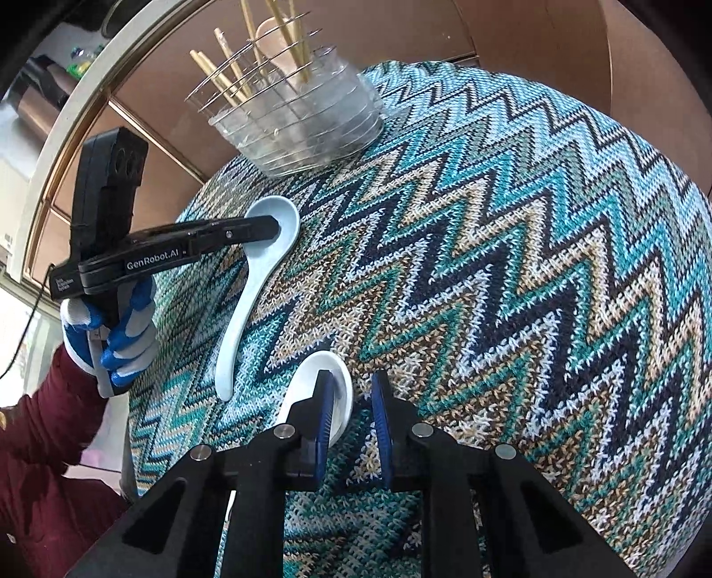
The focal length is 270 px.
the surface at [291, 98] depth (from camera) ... 154mm
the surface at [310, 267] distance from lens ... 176mm
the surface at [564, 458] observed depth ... 71mm
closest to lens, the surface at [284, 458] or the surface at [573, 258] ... the surface at [284, 458]
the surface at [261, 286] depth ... 189mm
